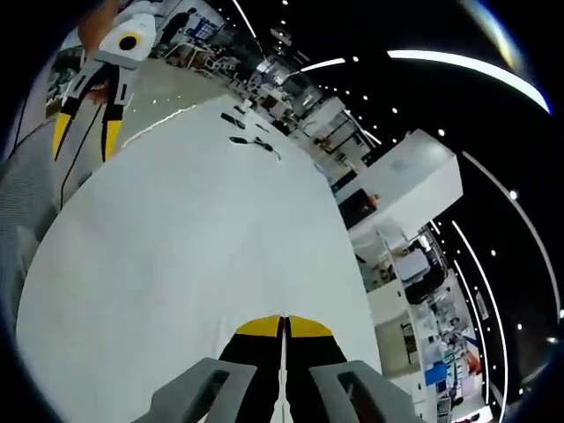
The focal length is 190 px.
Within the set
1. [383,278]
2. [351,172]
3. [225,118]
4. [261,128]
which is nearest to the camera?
[225,118]

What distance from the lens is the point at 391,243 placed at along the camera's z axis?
7.582ft

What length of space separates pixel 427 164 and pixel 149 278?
3.287 m

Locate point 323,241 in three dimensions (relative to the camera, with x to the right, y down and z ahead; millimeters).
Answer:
(191, 78, 849)

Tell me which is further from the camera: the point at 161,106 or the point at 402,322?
the point at 402,322

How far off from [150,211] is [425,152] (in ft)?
11.377

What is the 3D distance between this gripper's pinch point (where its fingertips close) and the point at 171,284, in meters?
0.280

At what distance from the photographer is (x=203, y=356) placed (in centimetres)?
24.9

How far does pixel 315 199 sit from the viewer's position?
109.5cm

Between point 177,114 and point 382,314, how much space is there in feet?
8.728

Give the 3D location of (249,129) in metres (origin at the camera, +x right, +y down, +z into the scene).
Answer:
(-0.206, -0.598, 1.043)

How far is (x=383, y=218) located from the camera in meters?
2.548

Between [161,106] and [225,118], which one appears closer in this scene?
[225,118]

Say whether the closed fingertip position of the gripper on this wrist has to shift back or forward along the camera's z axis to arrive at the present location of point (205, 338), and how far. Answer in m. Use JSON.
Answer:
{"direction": "forward", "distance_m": 0.147}

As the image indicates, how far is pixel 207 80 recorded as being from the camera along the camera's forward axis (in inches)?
153.83

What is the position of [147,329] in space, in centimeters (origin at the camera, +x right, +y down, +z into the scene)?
(-22.3, 17.2, 20.9)

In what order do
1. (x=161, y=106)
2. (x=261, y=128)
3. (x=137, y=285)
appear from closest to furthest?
(x=137, y=285), (x=261, y=128), (x=161, y=106)

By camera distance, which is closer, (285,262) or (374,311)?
(285,262)

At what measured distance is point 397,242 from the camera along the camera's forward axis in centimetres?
224.9

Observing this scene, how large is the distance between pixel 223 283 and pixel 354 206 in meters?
2.665

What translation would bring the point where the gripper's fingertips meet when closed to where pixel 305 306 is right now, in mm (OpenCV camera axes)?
(56, 186, 387)

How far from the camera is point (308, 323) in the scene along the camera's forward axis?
0.302 ft

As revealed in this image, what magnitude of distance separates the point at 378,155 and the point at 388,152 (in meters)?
0.233

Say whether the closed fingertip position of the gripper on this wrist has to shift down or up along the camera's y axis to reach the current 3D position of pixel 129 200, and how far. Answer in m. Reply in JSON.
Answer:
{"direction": "up", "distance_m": 0.110}

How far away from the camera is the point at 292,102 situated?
5.216 metres

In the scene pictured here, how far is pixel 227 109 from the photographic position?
3.348ft

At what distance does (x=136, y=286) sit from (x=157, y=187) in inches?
9.88
